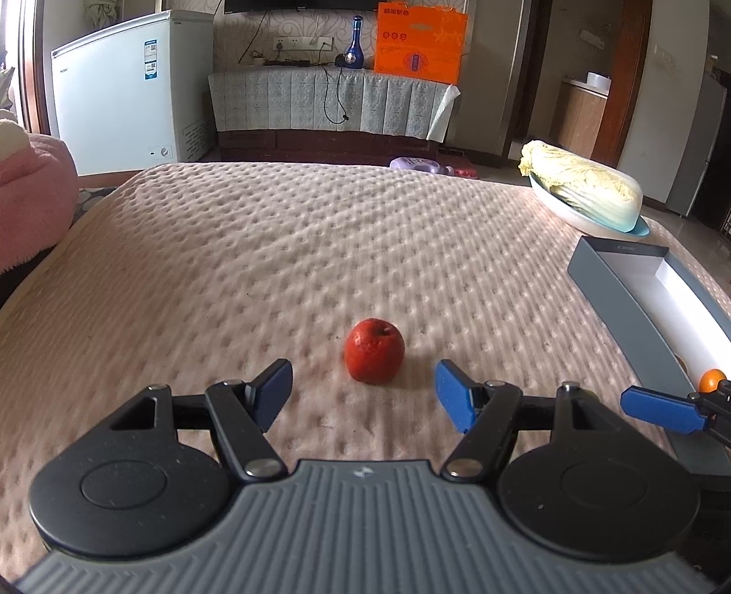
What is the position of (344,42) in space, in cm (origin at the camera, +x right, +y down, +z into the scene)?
(-11.5, -139.0, 158.3)

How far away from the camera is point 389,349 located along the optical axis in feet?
0.577

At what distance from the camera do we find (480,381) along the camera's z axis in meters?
0.195

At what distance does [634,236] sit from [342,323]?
0.376 meters

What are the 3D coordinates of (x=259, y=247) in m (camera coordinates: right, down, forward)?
(-0.090, -0.033, 0.281)

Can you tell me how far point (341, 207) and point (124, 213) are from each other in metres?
0.252

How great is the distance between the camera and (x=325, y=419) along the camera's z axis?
0.169m

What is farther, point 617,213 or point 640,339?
point 617,213

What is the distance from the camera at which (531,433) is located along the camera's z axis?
0.159 m

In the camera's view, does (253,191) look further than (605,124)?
No

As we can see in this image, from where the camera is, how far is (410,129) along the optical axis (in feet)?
5.085

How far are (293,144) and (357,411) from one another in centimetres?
167.1

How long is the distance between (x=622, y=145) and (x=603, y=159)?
8.83 inches

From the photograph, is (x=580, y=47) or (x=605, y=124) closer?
(x=605, y=124)

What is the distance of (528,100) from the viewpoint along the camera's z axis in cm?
273.2

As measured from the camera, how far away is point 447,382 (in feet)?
0.410

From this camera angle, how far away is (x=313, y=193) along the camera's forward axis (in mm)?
369
